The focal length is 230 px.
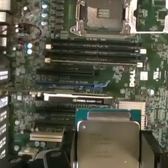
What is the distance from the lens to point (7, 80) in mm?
349

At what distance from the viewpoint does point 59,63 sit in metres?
0.358

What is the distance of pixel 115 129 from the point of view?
0.158 m

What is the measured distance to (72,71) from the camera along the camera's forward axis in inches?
14.01

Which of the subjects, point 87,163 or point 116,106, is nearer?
point 87,163

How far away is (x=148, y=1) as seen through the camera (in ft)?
1.132

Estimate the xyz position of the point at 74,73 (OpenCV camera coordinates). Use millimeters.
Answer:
(-15, -16, 352)

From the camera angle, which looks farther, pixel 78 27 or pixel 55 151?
pixel 78 27

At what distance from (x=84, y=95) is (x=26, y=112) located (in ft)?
0.403

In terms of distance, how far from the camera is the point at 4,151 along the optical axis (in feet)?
1.184

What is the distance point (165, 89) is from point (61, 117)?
170 millimetres

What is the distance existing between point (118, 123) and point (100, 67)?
0.682 ft

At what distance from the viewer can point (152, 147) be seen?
0.433 feet

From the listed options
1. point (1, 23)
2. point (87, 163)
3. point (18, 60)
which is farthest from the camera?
point (18, 60)

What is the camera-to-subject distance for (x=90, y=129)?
159 mm

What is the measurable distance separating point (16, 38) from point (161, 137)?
275mm

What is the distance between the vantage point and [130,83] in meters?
0.360

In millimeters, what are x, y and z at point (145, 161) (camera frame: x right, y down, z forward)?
(38, 49, 145)

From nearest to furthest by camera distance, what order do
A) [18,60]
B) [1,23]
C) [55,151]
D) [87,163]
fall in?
[55,151] → [87,163] → [1,23] → [18,60]

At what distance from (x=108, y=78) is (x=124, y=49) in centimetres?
5.3

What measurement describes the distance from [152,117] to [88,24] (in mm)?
178

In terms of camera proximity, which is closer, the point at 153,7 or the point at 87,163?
the point at 87,163

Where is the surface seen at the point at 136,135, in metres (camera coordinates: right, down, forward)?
(0.036, 0.035, 0.157)
